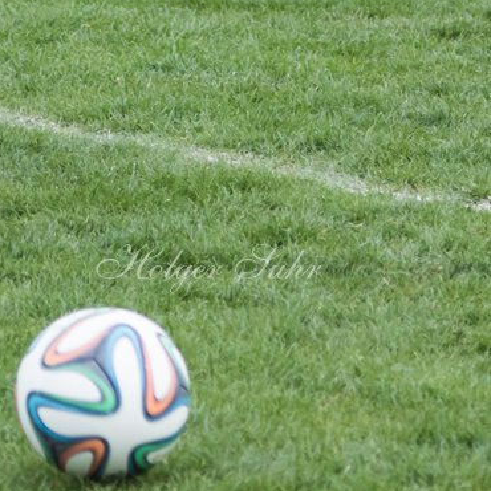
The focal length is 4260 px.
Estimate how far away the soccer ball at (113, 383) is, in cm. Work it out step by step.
Opposite edges: (14, 393), (190, 393)
Actual size ≈ 22.8 cm
Size in pixels = 190 − 14 = 176 px
Distance = focal length × actual size ÷ size in pixels = 4260 × 22.8 ÷ 176 = 551.9 cm
